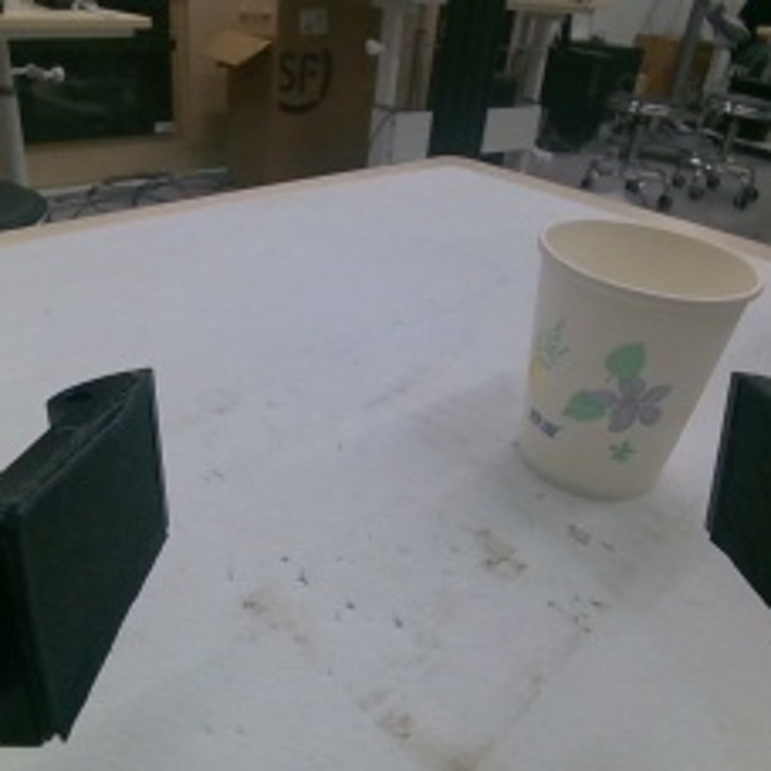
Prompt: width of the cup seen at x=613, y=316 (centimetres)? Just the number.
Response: 5.6

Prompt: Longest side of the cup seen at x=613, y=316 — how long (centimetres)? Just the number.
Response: 9.5

